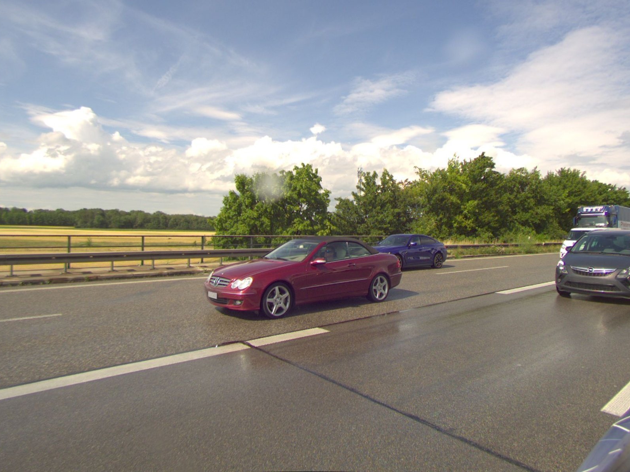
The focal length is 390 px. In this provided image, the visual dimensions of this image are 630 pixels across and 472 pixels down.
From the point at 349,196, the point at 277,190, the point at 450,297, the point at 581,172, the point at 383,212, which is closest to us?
the point at 450,297

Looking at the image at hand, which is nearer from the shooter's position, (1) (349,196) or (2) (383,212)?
(2) (383,212)

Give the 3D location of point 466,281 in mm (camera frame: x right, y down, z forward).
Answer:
(4622, 1317, 11945)

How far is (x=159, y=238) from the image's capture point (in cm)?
1480

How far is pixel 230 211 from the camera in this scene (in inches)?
1029

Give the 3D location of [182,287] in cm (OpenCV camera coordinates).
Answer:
(-337, 127, 995)

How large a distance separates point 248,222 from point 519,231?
28.7 metres

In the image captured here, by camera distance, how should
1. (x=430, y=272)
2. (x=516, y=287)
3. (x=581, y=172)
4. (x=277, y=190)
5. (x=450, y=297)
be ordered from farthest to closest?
(x=581, y=172)
(x=277, y=190)
(x=430, y=272)
(x=516, y=287)
(x=450, y=297)

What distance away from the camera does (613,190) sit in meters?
58.4

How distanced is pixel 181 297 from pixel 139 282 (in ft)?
10.5

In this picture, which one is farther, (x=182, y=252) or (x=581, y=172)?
(x=581, y=172)

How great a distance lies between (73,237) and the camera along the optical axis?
1315cm

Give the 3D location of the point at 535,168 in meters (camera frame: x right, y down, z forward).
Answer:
(25.87, -7.61, 45.99)

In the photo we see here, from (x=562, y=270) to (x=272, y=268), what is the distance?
22.9 feet

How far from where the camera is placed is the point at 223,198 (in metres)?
25.4

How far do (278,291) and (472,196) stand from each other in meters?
33.1

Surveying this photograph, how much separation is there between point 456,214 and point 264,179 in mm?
17779

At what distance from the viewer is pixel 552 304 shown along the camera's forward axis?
328 inches

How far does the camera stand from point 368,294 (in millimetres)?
8436

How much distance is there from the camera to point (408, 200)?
3313 centimetres

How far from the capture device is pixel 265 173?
25870mm

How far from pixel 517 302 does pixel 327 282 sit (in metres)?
4.23

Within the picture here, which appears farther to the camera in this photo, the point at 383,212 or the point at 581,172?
the point at 581,172
